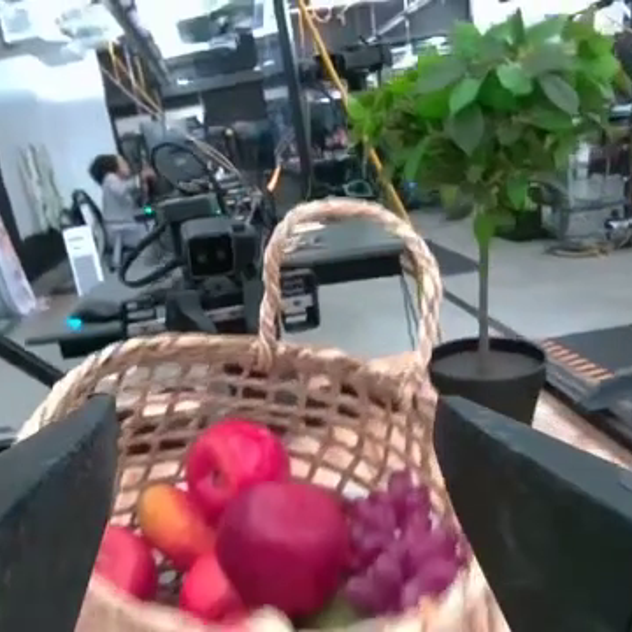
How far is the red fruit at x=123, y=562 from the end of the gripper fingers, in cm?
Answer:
35.6
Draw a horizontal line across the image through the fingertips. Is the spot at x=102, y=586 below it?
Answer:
yes
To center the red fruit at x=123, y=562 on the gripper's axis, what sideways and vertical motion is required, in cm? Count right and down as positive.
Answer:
-9.1, 25.6
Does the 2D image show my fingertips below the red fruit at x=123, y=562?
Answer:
no
